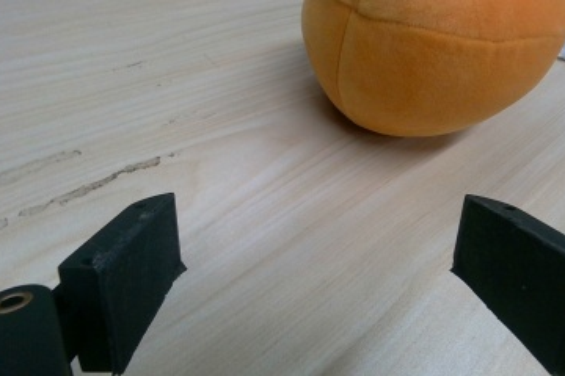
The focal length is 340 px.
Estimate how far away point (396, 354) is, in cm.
12.6
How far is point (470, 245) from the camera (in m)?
0.091
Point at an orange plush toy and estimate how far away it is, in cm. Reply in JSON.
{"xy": [432, 63], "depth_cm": 13.7}
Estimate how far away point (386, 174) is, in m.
0.185
